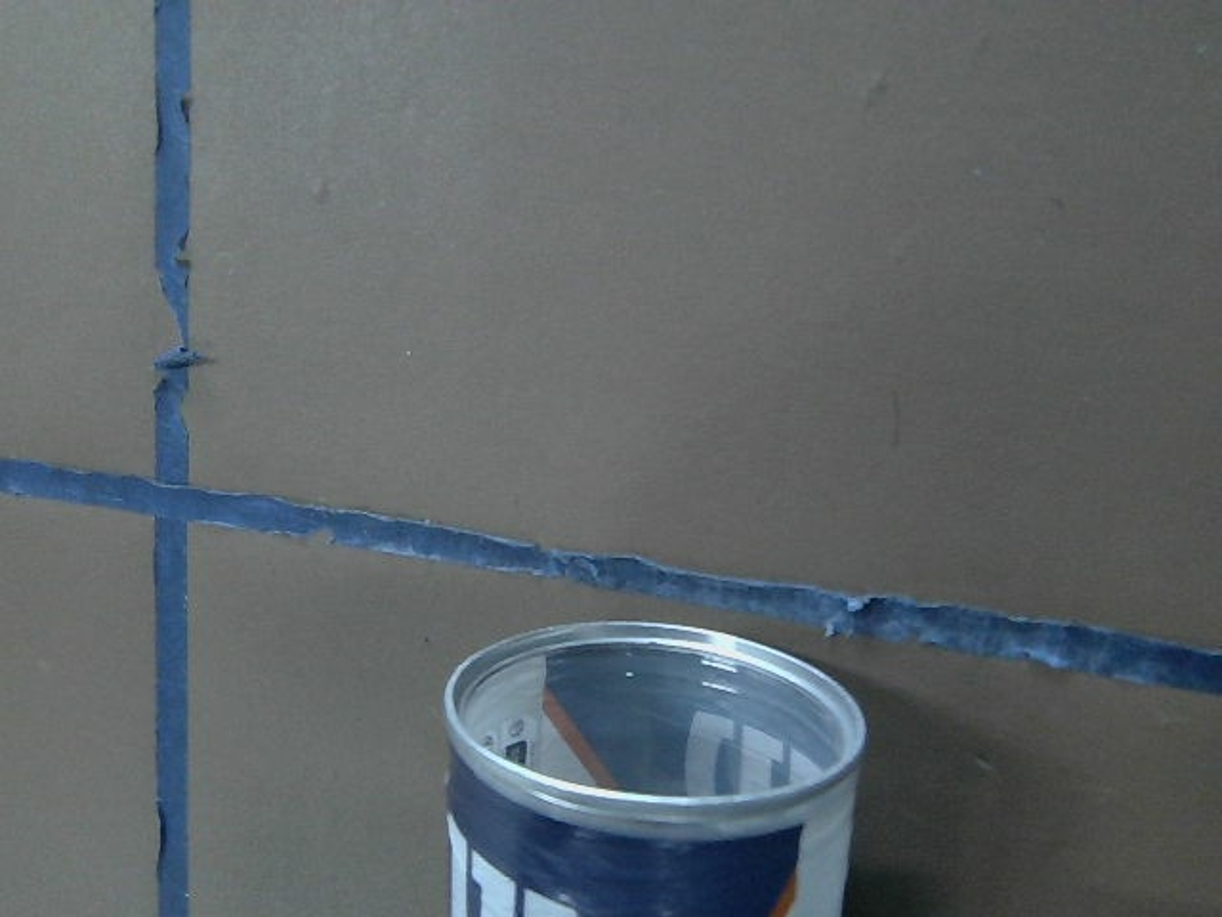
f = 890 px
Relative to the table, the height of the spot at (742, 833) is 0.055 meters.
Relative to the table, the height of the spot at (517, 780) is 0.060 meters.
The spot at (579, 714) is 0.015 meters above the table.
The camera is 0.192 meters above the table.
